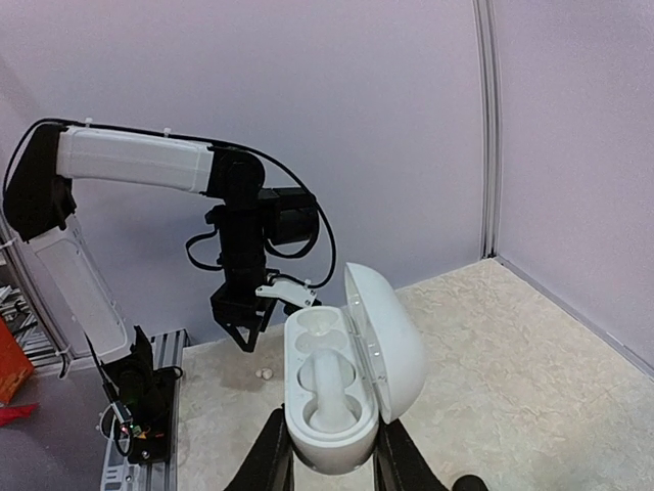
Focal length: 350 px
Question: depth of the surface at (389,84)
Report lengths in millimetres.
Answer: 593mm.

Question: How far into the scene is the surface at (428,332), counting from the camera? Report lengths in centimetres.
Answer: 58cm.

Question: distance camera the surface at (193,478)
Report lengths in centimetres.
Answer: 37cm.

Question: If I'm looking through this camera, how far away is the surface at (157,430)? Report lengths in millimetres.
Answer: 434mm.

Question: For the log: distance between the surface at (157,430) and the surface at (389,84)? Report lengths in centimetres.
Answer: 70cm.

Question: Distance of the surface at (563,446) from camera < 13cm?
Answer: No.

